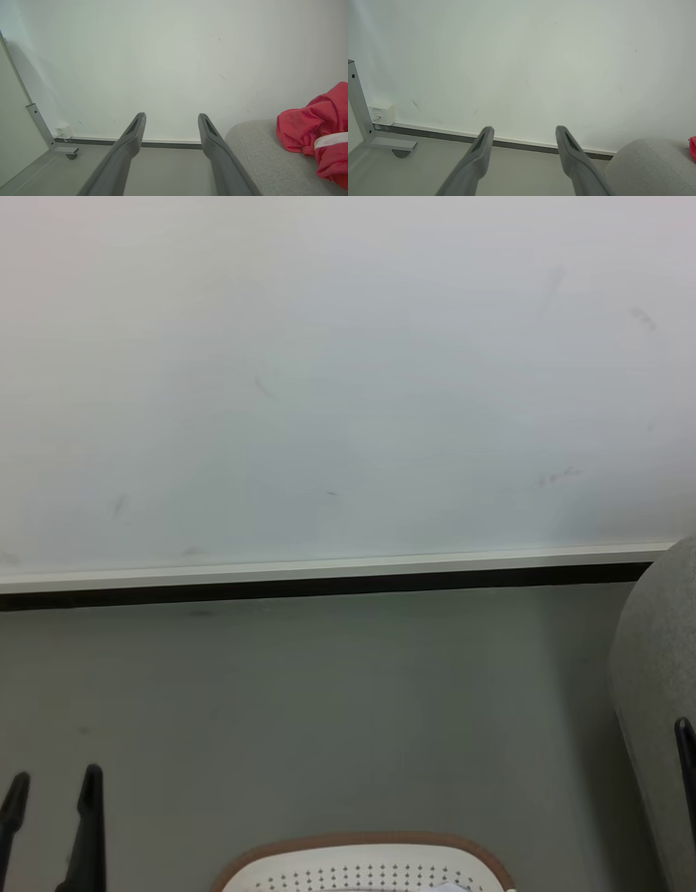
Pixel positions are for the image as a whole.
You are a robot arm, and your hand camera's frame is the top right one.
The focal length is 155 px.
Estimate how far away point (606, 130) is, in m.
0.824
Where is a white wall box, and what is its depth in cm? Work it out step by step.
Location: (381, 112)
Opposite edges: (379, 100), (385, 125)
Apparent size = √((385 - 379)² + (125 - 100)²) = 26 px
True size ≈ 11.3 cm
Depth = focal length · true size / apparent size = 155 · 11.3 / 26 = 67.4 cm
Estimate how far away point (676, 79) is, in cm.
68.6
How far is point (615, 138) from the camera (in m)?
0.857
